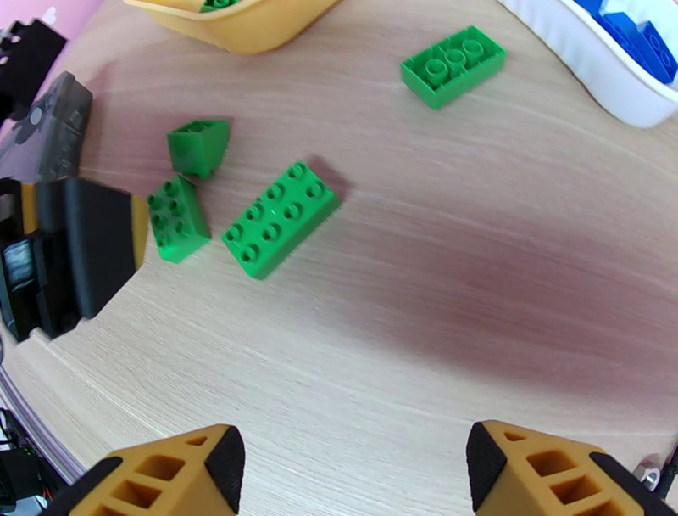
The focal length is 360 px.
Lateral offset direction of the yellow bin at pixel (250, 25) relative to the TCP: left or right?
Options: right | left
left
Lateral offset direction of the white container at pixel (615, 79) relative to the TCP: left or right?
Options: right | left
right
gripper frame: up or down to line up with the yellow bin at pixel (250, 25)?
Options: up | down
up
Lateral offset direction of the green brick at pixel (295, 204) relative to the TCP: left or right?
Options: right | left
left
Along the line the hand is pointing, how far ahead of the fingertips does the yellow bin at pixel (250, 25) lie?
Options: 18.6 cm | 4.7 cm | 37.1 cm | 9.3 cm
18.6 cm
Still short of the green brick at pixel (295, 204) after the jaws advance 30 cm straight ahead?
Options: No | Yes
No
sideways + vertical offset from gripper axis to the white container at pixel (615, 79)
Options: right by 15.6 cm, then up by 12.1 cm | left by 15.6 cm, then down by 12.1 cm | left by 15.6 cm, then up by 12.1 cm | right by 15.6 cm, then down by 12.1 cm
right by 15.6 cm, then up by 12.1 cm
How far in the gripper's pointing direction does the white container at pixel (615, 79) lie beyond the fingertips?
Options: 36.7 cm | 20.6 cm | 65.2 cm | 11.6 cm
11.6 cm
